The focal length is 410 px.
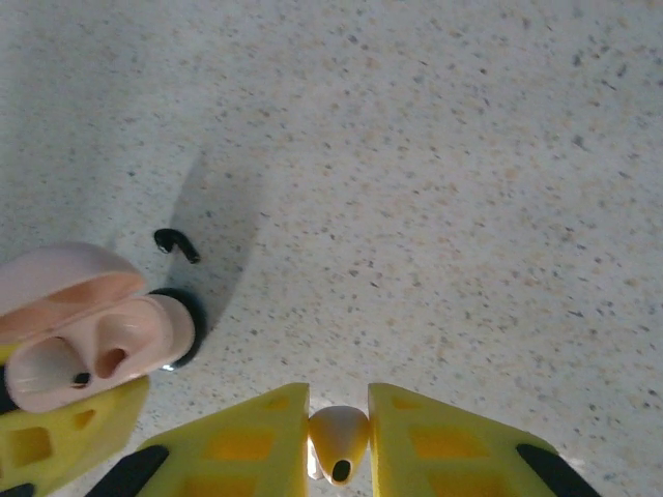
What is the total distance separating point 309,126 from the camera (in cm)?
20.8

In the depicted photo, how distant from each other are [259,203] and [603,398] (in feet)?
0.60

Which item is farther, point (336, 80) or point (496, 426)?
point (336, 80)

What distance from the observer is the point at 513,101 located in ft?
0.55

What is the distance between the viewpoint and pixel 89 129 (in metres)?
0.28

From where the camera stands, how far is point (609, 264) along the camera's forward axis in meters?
0.15

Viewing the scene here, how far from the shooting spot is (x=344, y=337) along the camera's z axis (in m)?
0.21

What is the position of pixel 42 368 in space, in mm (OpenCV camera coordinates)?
(-76, 30, 105)

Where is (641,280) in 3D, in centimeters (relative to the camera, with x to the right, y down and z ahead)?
(11.7, 1.0, 15.1)

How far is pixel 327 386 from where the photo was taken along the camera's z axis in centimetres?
21.1

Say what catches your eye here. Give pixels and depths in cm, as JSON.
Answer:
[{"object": "small black earbud", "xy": [175, 240], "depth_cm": 24.6}]

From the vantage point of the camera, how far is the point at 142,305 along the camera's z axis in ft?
0.36

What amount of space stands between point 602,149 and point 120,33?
28.7cm

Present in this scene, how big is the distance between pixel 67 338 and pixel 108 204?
199 mm

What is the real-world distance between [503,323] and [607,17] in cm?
12.5

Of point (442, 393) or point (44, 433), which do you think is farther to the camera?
point (442, 393)

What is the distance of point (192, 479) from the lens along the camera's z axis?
58 mm

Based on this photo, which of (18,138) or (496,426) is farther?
(18,138)
